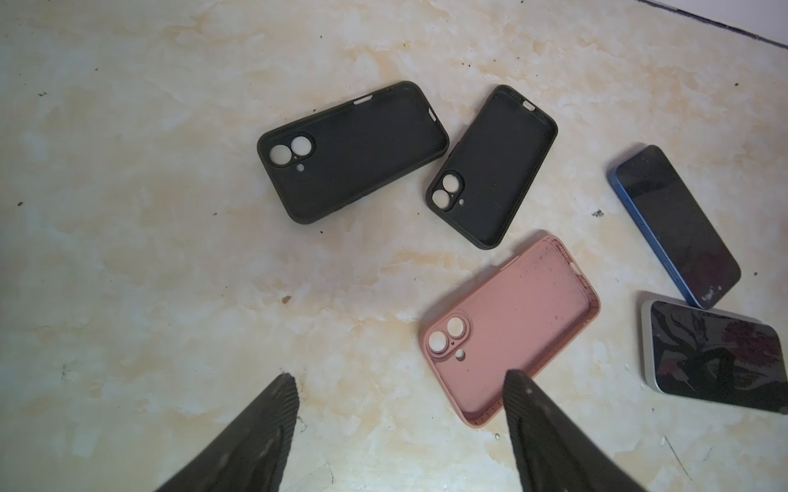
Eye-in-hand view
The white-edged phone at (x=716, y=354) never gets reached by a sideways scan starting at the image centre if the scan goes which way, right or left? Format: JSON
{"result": "left"}

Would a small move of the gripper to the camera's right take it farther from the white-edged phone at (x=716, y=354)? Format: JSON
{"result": "no"}

